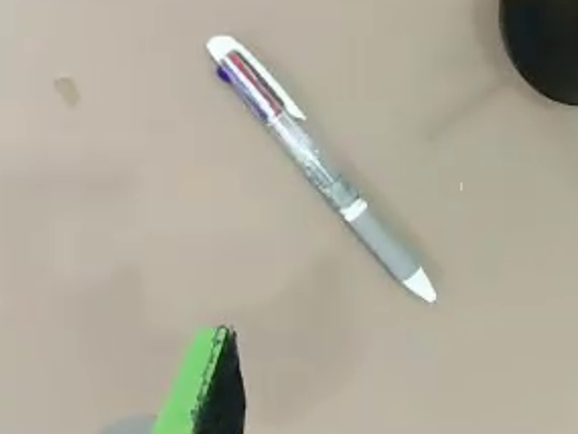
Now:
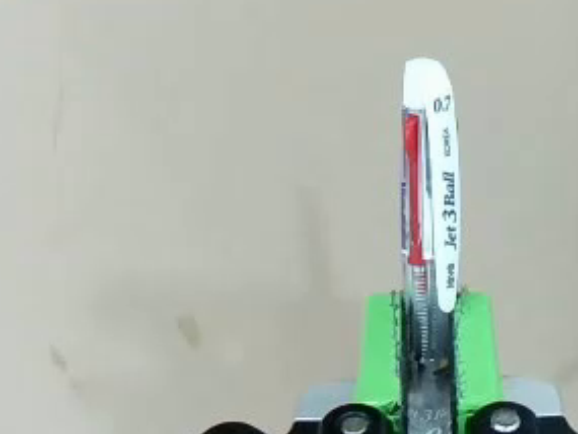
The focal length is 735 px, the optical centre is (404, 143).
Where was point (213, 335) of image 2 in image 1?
[90, 97]
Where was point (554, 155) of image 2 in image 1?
out of view
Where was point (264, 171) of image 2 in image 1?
out of view
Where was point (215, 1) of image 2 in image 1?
out of view
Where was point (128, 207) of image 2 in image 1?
out of view
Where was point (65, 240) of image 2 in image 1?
out of view
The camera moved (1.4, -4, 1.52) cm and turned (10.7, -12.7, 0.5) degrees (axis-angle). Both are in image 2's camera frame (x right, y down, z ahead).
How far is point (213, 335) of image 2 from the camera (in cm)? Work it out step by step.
Match in image 1: (90, 97)
Lens distortion: too large to triangulate
Depth by eye ≈ 27.8 cm
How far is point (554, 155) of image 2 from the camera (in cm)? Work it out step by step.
Match in image 1: out of view, so can't triangulate
Depth by eye ≈ 30.2 cm
